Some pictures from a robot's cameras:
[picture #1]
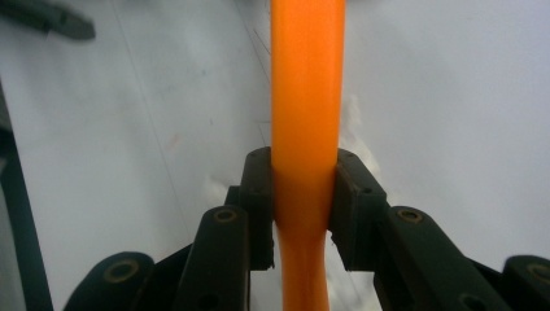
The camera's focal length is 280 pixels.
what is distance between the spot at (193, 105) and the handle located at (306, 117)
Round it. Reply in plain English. They're about 0.15 meters apart.
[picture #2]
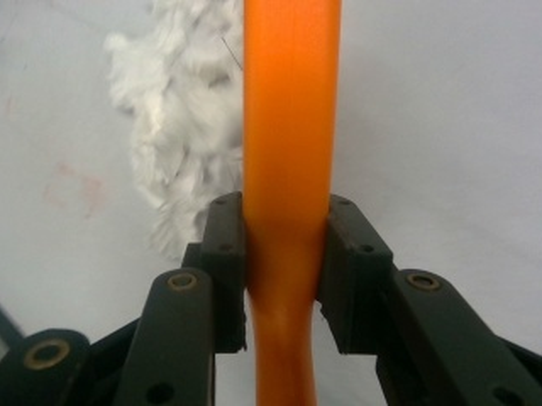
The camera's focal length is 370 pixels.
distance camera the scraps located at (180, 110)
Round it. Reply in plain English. 0.21 meters.
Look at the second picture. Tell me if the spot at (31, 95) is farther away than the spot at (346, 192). Yep
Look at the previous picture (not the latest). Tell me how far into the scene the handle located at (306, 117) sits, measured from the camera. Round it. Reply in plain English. 0.08 meters.
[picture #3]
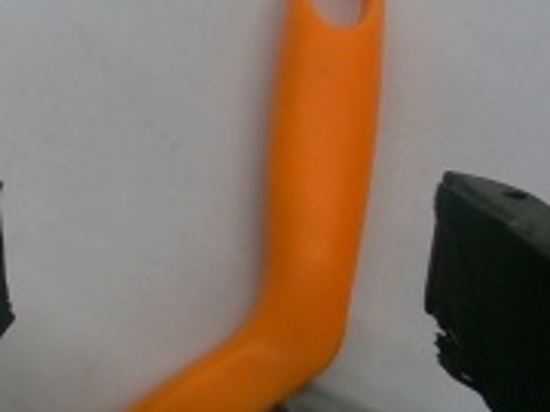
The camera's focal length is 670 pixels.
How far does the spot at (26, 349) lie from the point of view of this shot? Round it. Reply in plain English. 0.15 meters or so.
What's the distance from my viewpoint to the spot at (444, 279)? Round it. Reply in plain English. Depth: 0.10 meters.
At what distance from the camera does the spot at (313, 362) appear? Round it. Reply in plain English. That's 0.15 meters.
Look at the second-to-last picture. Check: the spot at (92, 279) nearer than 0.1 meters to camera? Nope
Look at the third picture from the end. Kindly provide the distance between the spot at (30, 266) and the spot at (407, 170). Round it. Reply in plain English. I'd say 0.28 meters.
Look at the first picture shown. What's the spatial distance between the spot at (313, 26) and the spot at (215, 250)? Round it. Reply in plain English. Roughly 0.06 meters.
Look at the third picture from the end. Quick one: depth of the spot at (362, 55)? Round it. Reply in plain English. The camera is 0.21 meters from the spot at (362, 55).
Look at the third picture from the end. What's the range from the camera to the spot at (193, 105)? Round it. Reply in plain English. 0.21 meters.
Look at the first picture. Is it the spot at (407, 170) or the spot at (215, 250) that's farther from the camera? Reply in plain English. Probably the spot at (407, 170).
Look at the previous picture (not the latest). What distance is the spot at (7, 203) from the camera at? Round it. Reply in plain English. Looks like 0.25 meters.
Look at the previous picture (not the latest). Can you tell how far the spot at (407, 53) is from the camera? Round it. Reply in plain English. It's 0.18 meters away.
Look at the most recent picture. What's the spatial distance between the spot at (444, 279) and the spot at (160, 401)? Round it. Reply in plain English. Close to 0.07 meters.
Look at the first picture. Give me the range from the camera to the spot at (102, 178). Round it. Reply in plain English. The camera is 0.21 meters from the spot at (102, 178).
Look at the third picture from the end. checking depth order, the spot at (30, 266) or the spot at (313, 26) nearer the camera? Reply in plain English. The spot at (313, 26) is closest.
